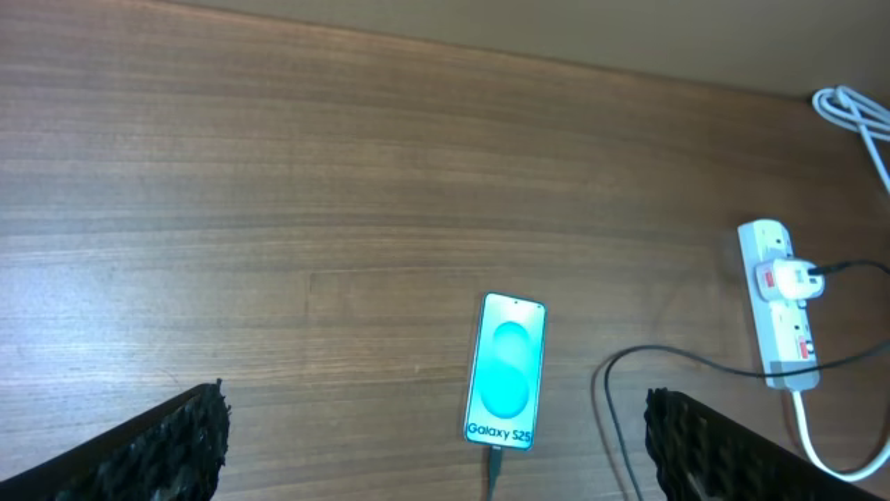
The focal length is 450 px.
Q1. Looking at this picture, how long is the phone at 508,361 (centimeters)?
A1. 14.3 centimeters

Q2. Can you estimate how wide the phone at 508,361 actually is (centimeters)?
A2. 7.4 centimeters

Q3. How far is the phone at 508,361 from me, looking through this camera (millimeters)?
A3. 452 millimeters

